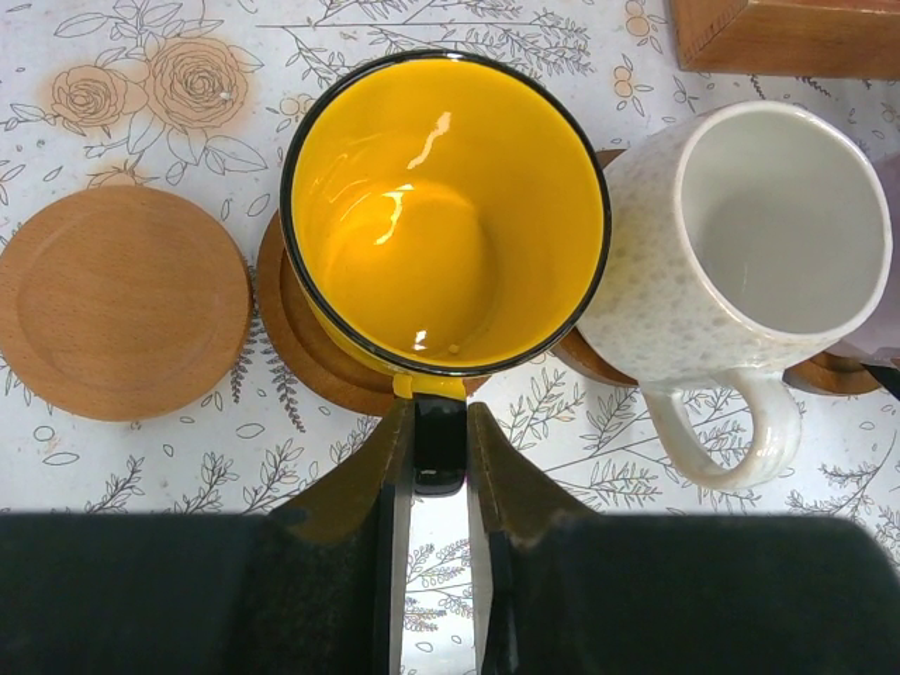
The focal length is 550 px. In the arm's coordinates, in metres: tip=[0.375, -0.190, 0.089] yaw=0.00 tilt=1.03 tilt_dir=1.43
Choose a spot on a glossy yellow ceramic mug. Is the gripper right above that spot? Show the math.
Glossy yellow ceramic mug: at (445, 203)
Spot straight below the gripper: (439, 413)
Error right in the image ≈ 0.010 m
Error up in the image ≈ 0.076 m
Image right, in the arm's axes = (cos(yaw), sin(yaw)) = (cos(0.00), sin(0.00)) = (1.000, 0.000)
Image up, in the arm's axes = (-sin(yaw), cos(yaw)) = (0.000, 1.000)
Move = error right × image right + error up × image up = 0.010 × (1.000, 0.000) + 0.076 × (0.000, 1.000) = (0.010, 0.076) m
Target = tip + move = (0.375, -0.190) + (0.010, 0.076) = (0.385, -0.114) m
Length of the move = √(0.010² + 0.076²) = 0.077 m
Lined up (within 0.02 m)? 0.077 ≥ 0.02, so no
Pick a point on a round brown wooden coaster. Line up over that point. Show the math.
Round brown wooden coaster: at (127, 287)
Spot straight below the gripper: (439, 413)
Error right in the image ≈ -0.104 m
Error up in the image ≈ 0.048 m
Image right, in the arm's axes = (cos(yaw), sin(yaw)) = (cos(0.00), sin(0.00)) = (1.000, 0.000)
Image up, in the arm's axes = (-sin(yaw), cos(yaw)) = (0.000, 1.000)
Move = error right × image right + error up × image up = -0.104 × (1.000, 0.000) + 0.048 × (0.000, 1.000) = (-0.104, 0.048) m
Target = tip + move = (0.375, -0.190) + (-0.104, 0.048) = (0.271, -0.142) m
Length of the move = √((-0.104)² + 0.048²) = 0.115 m
Already lined up (within 0.02 m)? 0.115 ≥ 0.02, so no
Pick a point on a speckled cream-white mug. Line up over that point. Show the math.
Speckled cream-white mug: at (751, 249)
Spot straight below the gripper: (439, 413)
Error right in the image ≈ 0.130 m
Error up in the image ≈ 0.064 m
Image right, in the arm's axes = (cos(yaw), sin(yaw)) = (cos(0.00), sin(0.00)) = (1.000, 0.000)
Image up, in the arm's axes = (-sin(yaw), cos(yaw)) = (0.000, 1.000)
Move = error right × image right + error up × image up = 0.130 × (1.000, 0.000) + 0.064 × (0.000, 1.000) = (0.130, 0.064) m
Target = tip + move = (0.375, -0.190) + (0.130, 0.064) = (0.505, -0.126) m
Length of the move = √(0.130² + 0.064²) = 0.145 m
Already lined up (within 0.02 m)? 0.145 ≥ 0.02, so no
